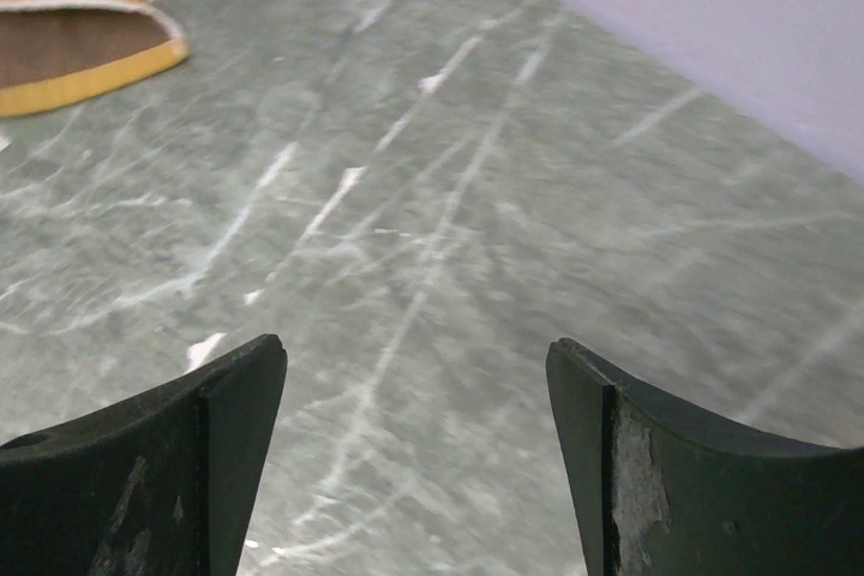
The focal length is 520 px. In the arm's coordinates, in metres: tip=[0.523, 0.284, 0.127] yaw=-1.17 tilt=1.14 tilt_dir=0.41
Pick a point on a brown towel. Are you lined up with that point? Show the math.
Brown towel: at (23, 57)
Where the gripper would land if it went straight down: (427, 385)
Gap right in the image ≈ -0.236 m
Gap up in the image ≈ 0.187 m
Image right, in the arm's axes = (cos(yaw), sin(yaw)) = (cos(-1.17), sin(-1.17)) = (0.390, -0.921)
Image up, in the arm's axes = (-sin(yaw), cos(yaw)) = (0.921, 0.390)
Move = gap right · image right + gap up · image up = -0.236 · (0.390, -0.921) + 0.187 · (0.921, 0.390) = (0.080, 0.290) m
Goal = tip + move = (0.523, 0.284) + (0.080, 0.290) = (0.603, 0.574) m
Distance to move = √(0.080² + 0.290²) = 0.301 m
Lined up (within 0.02 m)? 0.301 ≥ 0.02, so no
